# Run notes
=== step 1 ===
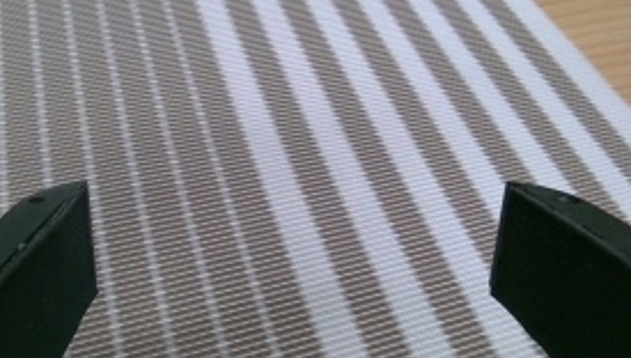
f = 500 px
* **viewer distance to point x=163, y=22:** 187 mm
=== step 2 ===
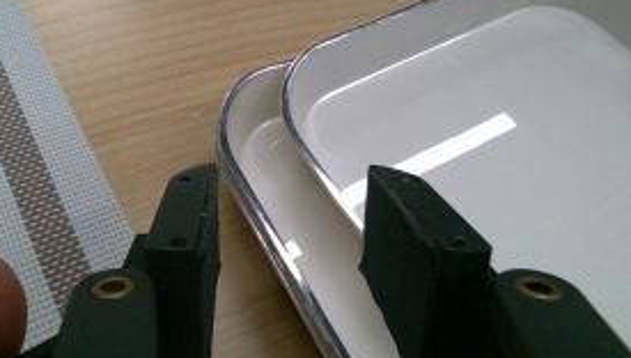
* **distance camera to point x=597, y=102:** 206 mm
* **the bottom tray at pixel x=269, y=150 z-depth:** 165 mm
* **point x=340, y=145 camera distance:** 174 mm
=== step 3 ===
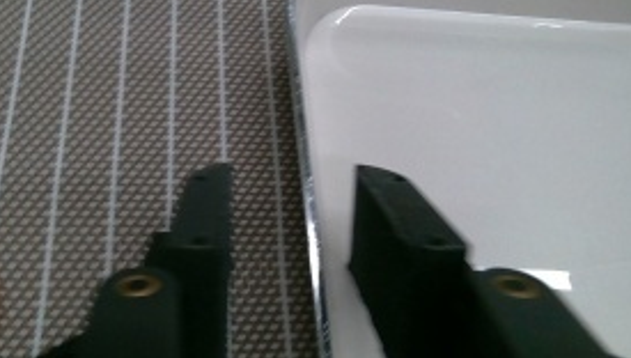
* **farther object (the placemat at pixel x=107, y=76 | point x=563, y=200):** Point x=563, y=200
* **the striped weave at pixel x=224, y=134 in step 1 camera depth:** 162 mm
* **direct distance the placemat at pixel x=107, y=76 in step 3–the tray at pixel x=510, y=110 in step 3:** 112 mm
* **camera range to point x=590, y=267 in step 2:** 169 mm
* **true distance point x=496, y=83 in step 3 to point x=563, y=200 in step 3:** 38 mm
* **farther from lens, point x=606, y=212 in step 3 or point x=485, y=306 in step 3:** Point x=606, y=212 in step 3
